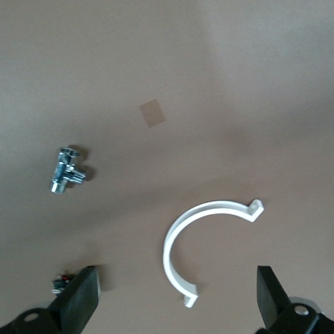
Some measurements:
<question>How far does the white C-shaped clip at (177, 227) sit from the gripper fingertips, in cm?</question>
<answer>About 21.5 centimetres.</answer>
